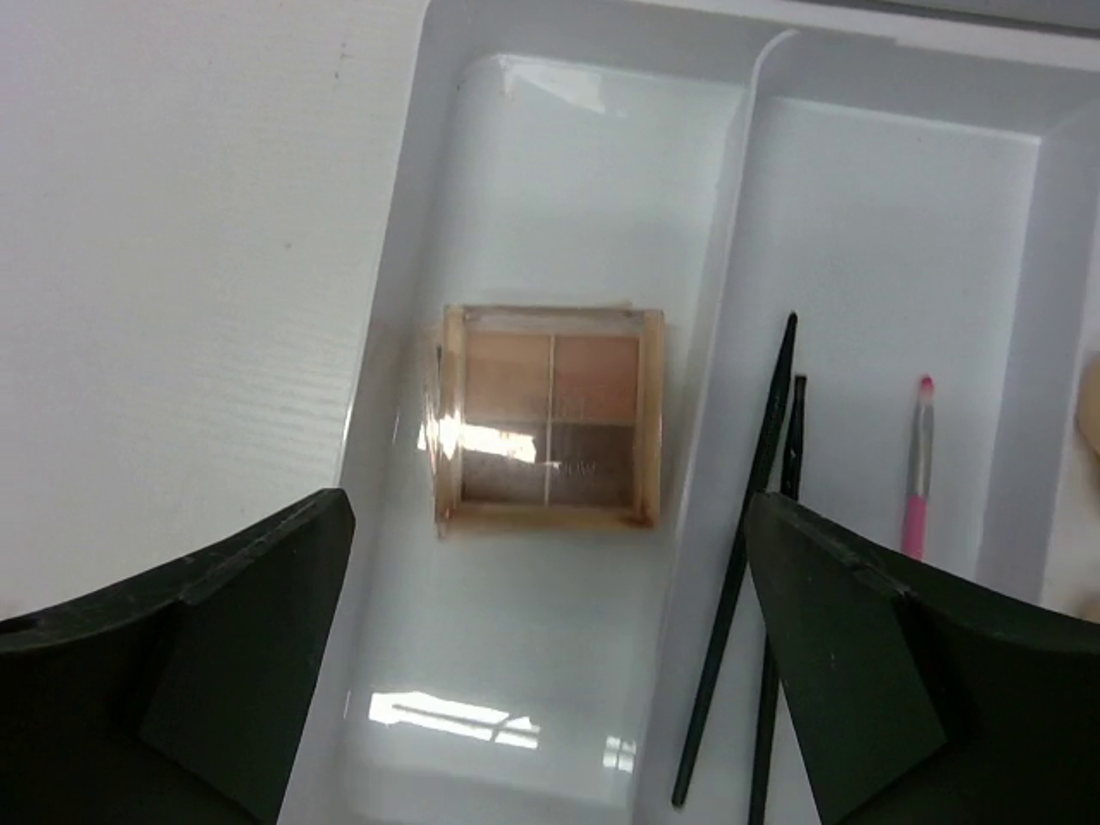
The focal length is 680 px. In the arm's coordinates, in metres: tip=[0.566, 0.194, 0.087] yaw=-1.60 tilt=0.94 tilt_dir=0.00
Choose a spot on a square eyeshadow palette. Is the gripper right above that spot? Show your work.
Square eyeshadow palette: pixel (550, 418)
Spot straight below the gripper: (554, 494)
Offset right in the image ≈ -0.001 m
Offset up in the image ≈ 0.022 m
Image right, in the arm's axes = (cos(yaw), sin(yaw)) = (cos(-1.60), sin(-1.60)) = (-0.029, -1.000)
Image up, in the arm's axes = (-sin(yaw), cos(yaw)) = (1.000, -0.029)
Move = offset right · image right + offset up · image up = -0.001 · (-0.029, -1.000) + 0.022 · (1.000, -0.029) = (0.022, 0.000) m
Goal = tip + move = (0.566, 0.194) + (0.022, 0.000) = (0.588, 0.194) m
Length of the move = √(0.022² + 0.000²) = 0.022 m
Lined up (within 0.02 m)? 0.022 ≥ 0.02, so no
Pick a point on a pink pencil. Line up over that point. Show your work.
Pink pencil: pixel (920, 464)
Spot straight below the gripper: (554, 494)
Offset right in the image ≈ 0.116 m
Offset up in the image ≈ 0.007 m
Image right, in the arm's axes = (cos(yaw), sin(yaw)) = (cos(-1.60), sin(-1.60)) = (-0.029, -1.000)
Image up, in the arm's axes = (-sin(yaw), cos(yaw)) = (1.000, -0.029)
Move = offset right · image right + offset up · image up = 0.116 · (-0.029, -1.000) + 0.007 · (1.000, -0.029) = (0.004, -0.116) m
Goal = tip + move = (0.566, 0.194) + (0.004, -0.116) = (0.570, 0.078) m
Length of the move = √(0.004² + (-0.116)²) = 0.116 m
Already lined up (within 0.02 m)? 0.116 ≥ 0.02, so no
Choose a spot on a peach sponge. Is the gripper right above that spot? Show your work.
Peach sponge: pixel (1087, 413)
Spot straight below the gripper: (554, 494)
Offset right in the image ≈ 0.161 m
Offset up in the image ≈ 0.024 m
Image right, in the arm's axes = (cos(yaw), sin(yaw)) = (cos(-1.60), sin(-1.60)) = (-0.029, -1.000)
Image up, in the arm's axes = (-sin(yaw), cos(yaw)) = (1.000, -0.029)
Move = offset right · image right + offset up · image up = 0.161 · (-0.029, -1.000) + 0.024 · (1.000, -0.029) = (0.019, -0.162) m
Goal = tip + move = (0.566, 0.194) + (0.019, -0.162) = (0.585, 0.032) m
Length of the move = √(0.019² + (-0.162)²) = 0.163 m
Lined up (within 0.02 m)? 0.163 ≥ 0.02, so no
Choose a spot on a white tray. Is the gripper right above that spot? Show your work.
White tray: pixel (413, 207)
Spot straight below the gripper: (554, 494)
Offset right in the image ≈ -0.045 m
Offset up in the image ≈ 0.090 m
Image right, in the arm's axes = (cos(yaw), sin(yaw)) = (cos(-1.60), sin(-1.60)) = (-0.029, -1.000)
Image up, in the arm's axes = (-sin(yaw), cos(yaw)) = (1.000, -0.029)
Move = offset right · image right + offset up · image up = -0.045 · (-0.029, -1.000) + 0.090 · (1.000, -0.029) = (0.091, 0.042) m
Goal = tip + move = (0.566, 0.194) + (0.091, 0.042) = (0.657, 0.236) m
Length of the move = √(0.091² + 0.042²) = 0.100 m
Lined up (within 0.02 m)? 0.100 ≥ 0.02, so no
